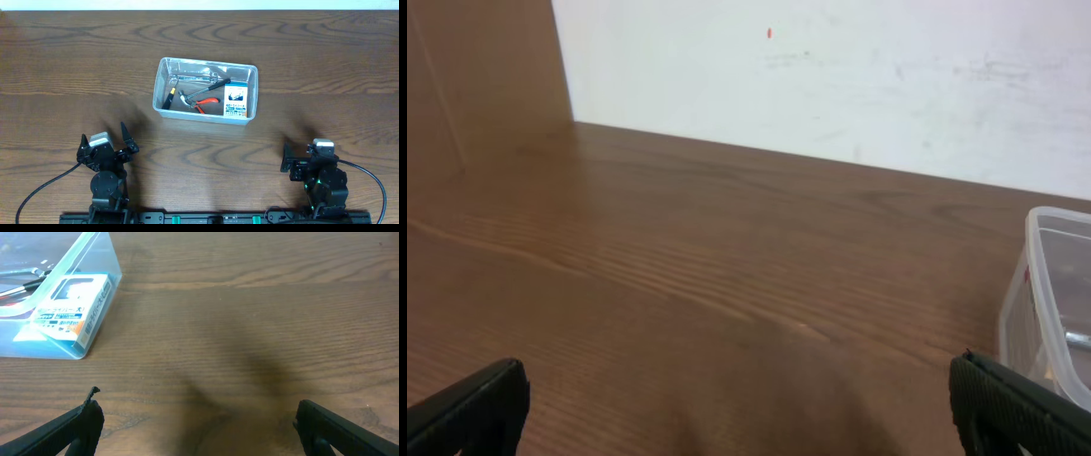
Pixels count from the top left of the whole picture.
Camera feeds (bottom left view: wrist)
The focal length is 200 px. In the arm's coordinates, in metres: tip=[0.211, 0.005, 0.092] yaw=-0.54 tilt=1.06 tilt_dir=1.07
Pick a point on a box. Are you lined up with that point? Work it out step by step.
Box: at (69, 313)
Going straight down, the gripper lands at: (205, 450)
Gap right in the image ≈ -0.164 m
Gap up in the image ≈ 0.145 m
Image right, in the arm's axes = (cos(yaw), sin(yaw)) = (cos(-0.54), sin(-0.54)) = (0.858, -0.514)
Image up, in the arm's axes = (-sin(yaw), cos(yaw)) = (0.514, 0.858)
Move = gap right * image right + gap up * image up = -0.164 * (0.858, -0.514) + 0.145 * (0.514, 0.858) = (-0.066, 0.209) m
Target = tip + move = (0.211, 0.005) + (-0.066, 0.209) = (0.145, 0.214) m
Length of the move = sqrt((-0.066)^2 + 0.209^2) = 0.219 m
Lined up (within 0.02 m)? 0.219 >= 0.02, so no
